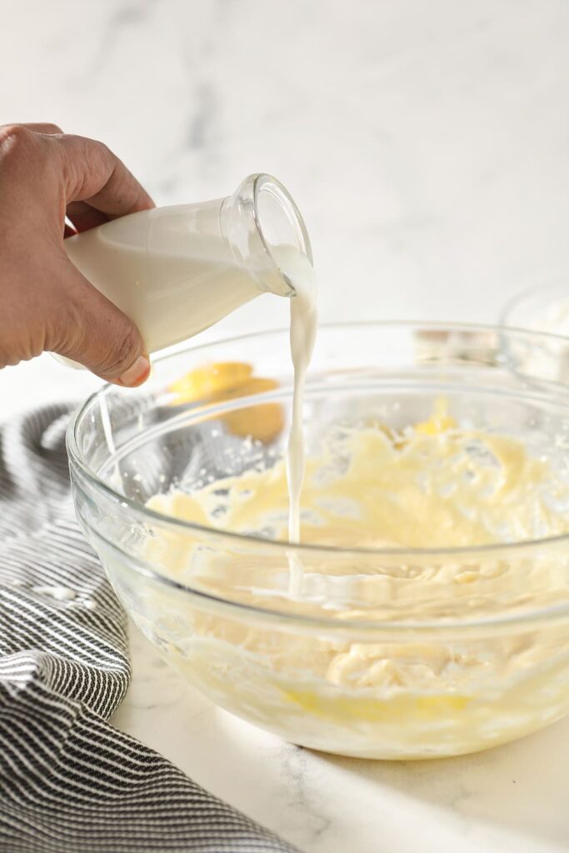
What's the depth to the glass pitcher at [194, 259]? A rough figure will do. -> 66 cm
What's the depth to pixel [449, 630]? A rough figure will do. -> 57 cm
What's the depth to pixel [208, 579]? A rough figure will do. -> 60 cm
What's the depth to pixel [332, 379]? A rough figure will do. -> 86 cm
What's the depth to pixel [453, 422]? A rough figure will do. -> 86 cm
